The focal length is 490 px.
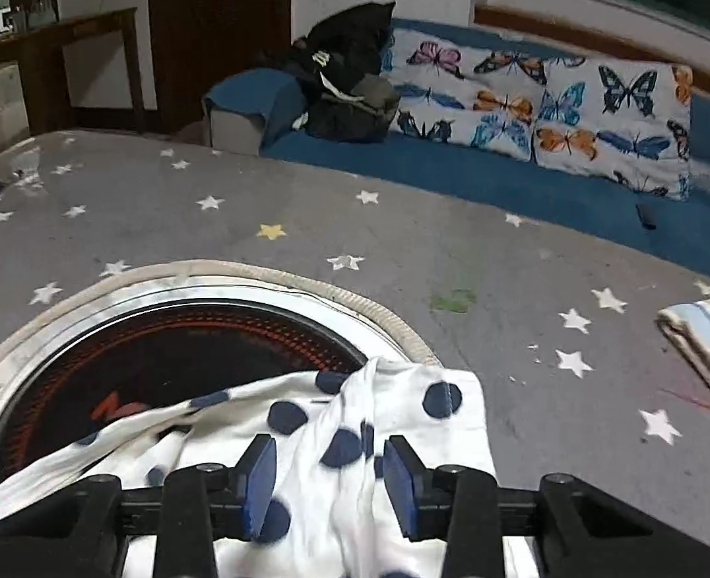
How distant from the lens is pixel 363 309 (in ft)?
1.09

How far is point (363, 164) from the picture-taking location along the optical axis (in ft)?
4.54

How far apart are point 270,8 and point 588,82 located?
4.933ft

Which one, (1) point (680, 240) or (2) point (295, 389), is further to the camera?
(1) point (680, 240)

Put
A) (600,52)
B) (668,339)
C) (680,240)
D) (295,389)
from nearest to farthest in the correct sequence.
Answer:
1. (295,389)
2. (668,339)
3. (680,240)
4. (600,52)

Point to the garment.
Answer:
[362, 452]

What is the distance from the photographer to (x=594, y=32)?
1.87 metres

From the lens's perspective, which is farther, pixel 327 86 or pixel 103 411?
pixel 327 86

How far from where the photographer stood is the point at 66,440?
0.23 meters

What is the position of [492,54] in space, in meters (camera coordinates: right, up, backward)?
(0.506, 0.857, -1.593)

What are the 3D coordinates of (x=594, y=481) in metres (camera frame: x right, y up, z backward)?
(0.130, -0.100, -0.226)

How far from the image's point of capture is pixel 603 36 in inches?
73.11

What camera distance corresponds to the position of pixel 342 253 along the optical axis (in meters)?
0.38

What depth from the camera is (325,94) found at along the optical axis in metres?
1.49

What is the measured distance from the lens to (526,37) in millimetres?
1961

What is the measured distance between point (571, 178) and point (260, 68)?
1.07 m

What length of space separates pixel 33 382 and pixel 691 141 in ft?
6.56

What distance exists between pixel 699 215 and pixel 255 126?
59.55 inches
